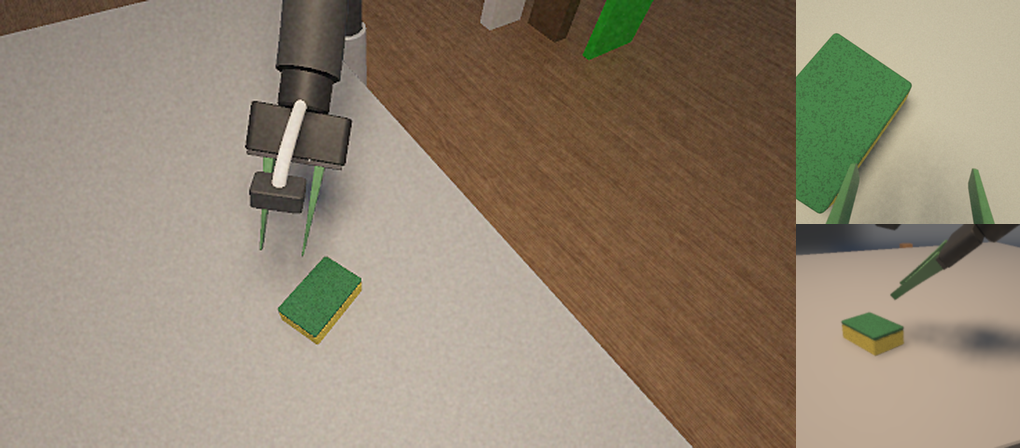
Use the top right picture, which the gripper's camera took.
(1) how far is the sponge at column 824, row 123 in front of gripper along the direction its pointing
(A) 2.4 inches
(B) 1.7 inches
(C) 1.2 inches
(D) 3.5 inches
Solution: B
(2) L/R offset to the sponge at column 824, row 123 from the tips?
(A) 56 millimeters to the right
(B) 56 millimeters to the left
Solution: B
